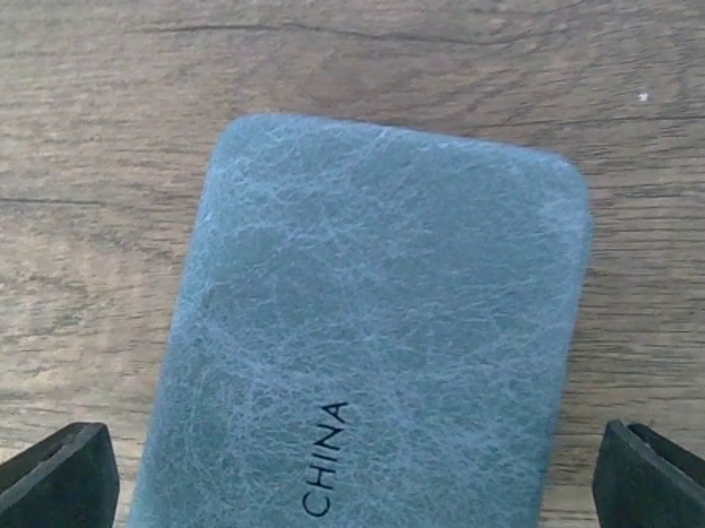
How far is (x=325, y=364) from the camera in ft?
0.33

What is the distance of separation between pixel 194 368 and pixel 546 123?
0.289 feet

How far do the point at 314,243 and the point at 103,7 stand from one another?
10.0 centimetres

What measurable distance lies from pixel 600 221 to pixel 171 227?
9.6cm

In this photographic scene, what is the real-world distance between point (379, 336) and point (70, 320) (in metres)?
0.09

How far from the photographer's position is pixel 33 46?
0.16 metres

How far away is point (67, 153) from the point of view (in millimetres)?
152

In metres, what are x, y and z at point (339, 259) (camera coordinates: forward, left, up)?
(0.102, 0.002, 0.001)

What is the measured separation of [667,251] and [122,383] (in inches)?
4.84

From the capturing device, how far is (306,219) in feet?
0.34

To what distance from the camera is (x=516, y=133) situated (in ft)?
0.44

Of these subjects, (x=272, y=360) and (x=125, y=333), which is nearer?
(x=272, y=360)

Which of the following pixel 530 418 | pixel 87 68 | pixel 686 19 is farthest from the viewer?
pixel 87 68

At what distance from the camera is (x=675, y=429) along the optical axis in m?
0.12

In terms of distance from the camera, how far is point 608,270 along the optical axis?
0.13 metres

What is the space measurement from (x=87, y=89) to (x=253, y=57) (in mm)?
44

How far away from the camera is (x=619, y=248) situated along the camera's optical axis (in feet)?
0.42

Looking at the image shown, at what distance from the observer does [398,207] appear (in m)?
0.10

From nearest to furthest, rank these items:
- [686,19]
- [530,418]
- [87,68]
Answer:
[530,418], [686,19], [87,68]

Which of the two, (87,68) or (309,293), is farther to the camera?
(87,68)

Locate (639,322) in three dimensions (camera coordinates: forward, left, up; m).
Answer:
(0.125, -0.058, -0.012)

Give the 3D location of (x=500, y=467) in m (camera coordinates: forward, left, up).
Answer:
(0.094, -0.022, -0.031)
